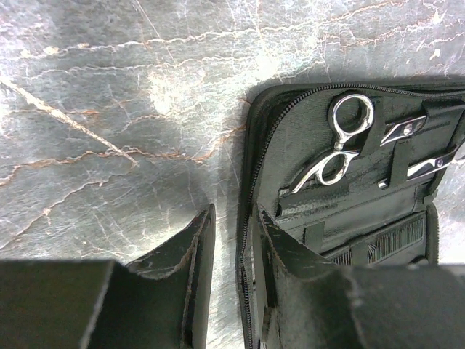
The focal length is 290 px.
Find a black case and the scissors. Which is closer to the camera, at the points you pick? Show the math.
Black case: at (354, 222), depth ≈ 21.6 cm
Scissors: at (404, 129), depth ≈ 19.0 cm
Compare the depths: 19.0 < 21.6
Closer: scissors
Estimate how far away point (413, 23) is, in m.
0.171
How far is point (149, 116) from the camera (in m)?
0.116
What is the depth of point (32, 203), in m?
0.108
